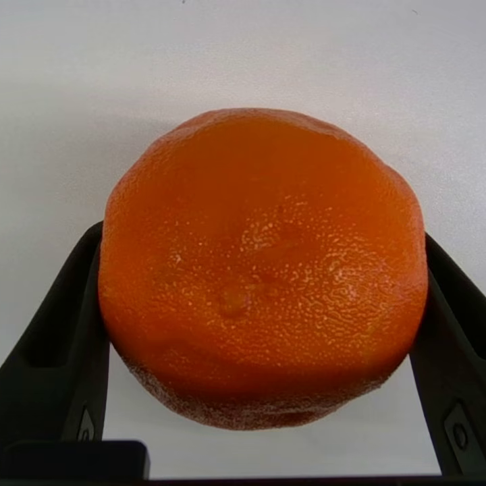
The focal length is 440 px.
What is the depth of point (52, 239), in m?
0.152
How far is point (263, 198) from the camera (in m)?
0.075
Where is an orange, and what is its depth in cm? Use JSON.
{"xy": [262, 257], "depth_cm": 7.3}
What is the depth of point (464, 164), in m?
0.142
